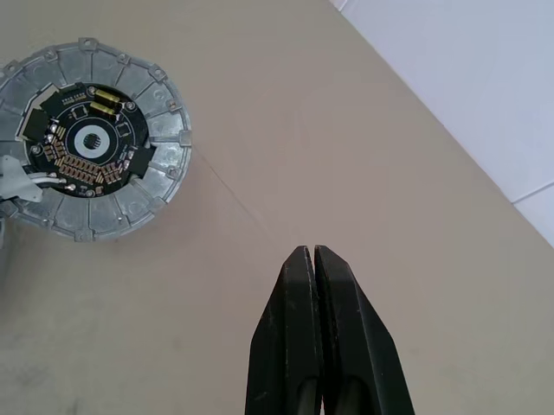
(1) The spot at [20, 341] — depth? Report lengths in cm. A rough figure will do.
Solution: 14 cm
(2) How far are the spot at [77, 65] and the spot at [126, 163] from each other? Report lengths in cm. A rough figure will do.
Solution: 5 cm
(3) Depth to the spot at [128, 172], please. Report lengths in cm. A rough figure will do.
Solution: 15 cm
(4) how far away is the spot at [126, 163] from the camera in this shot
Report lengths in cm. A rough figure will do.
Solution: 15 cm
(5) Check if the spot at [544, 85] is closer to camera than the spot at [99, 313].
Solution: no
